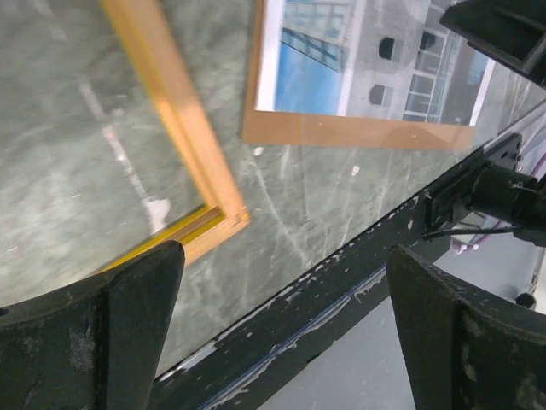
Which of these is closer to the viewer: the surface at column 267, row 221 or the surface at column 16, row 213?
Answer: the surface at column 16, row 213
Which of these is closer to the viewer: the surface at column 111, row 89 or the surface at column 179, row 219?
Answer: the surface at column 111, row 89
Which of these is closer to the viewer: the surface at column 438, row 358 or the surface at column 492, row 203?
Answer: the surface at column 438, row 358
Estimate the real-world distance between the surface at column 267, row 221 and the surface at column 16, row 213.
Answer: about 16.2 centimetres
Tell me how far into the scene the surface at column 194, row 376 sits, measured from the camera.
Answer: about 31.4 centimetres
Let me check the distance from the surface at column 179, row 219 to the surface at column 492, row 203.
Answer: about 37.0 centimetres
What's the length of the vector from the surface at column 438, row 358 to the surface at column 111, row 89?
Answer: about 19.8 centimetres
